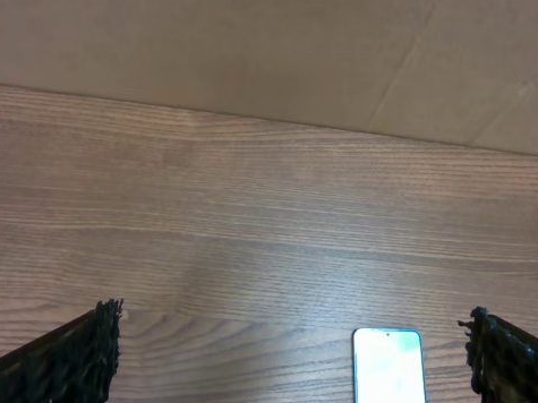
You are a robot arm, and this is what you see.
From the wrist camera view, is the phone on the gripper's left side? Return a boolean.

False

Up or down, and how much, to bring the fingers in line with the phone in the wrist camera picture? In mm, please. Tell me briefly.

Move 246 millimeters down.

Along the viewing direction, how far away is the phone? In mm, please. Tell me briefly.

Roughly 397 millimeters from the viewpoint.

